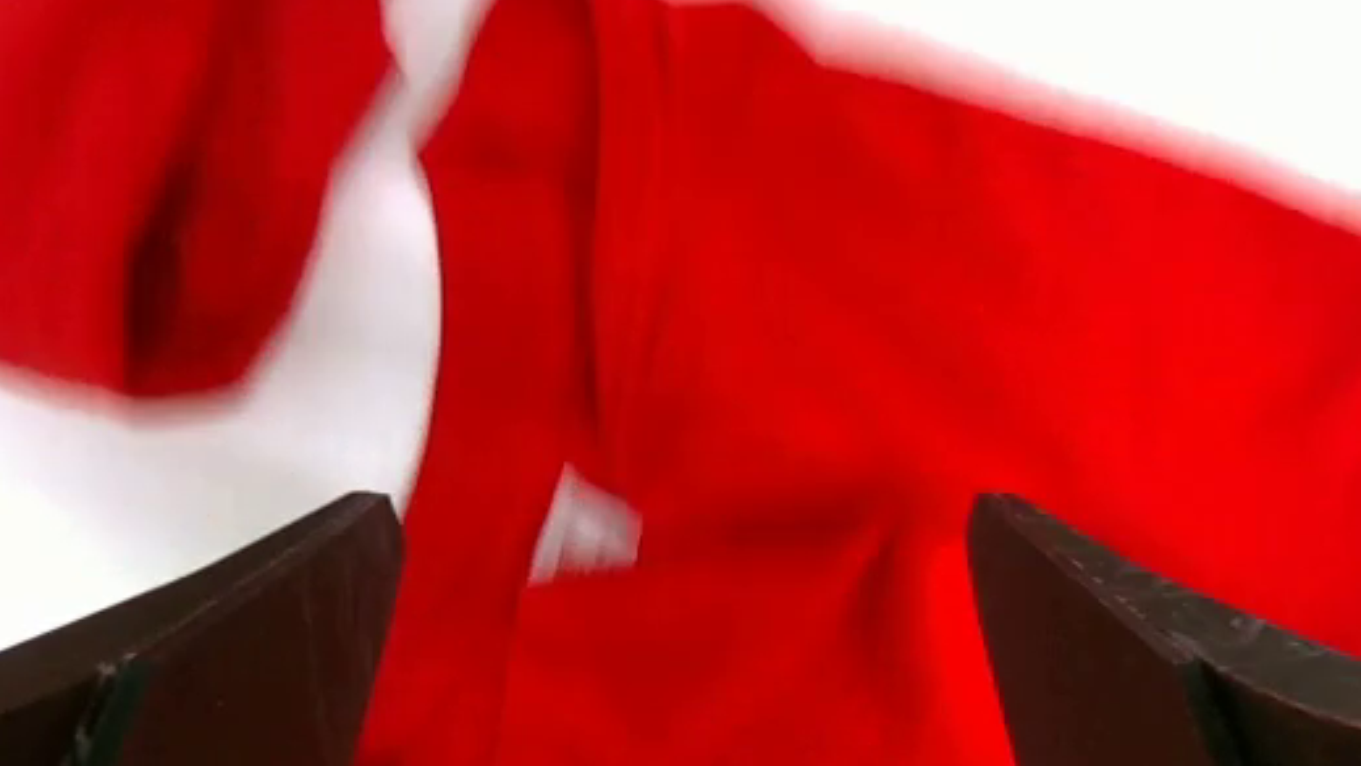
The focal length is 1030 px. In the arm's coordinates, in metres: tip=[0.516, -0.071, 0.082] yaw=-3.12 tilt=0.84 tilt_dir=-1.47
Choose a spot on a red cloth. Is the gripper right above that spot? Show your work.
Red cloth: at (806, 302)
Going straight down, the gripper lands at: (713, 470)
Offset right in the image: about 0.019 m
Offset up in the image: about 0.033 m
Image right, in the arm's axes = (cos(yaw), sin(yaw)) = (cos(-3.12), sin(-3.12)) = (-1.000, -0.022)
Image up, in the arm's axes = (-sin(yaw), cos(yaw)) = (0.022, -1.000)
Move = offset right * image right + offset up * image up = 0.019 * (-1.000, -0.022) + 0.033 * (0.022, -1.000) = (-0.018, -0.033) m
New position = tip + move = (0.516, -0.071) + (-0.018, -0.033) = (0.498, -0.104) m
Distance to move = sqrt((-0.018)^2 + (-0.033)^2) = 0.038 m
Lined up (within 0.02 m)? 0.038 >= 0.02, so no
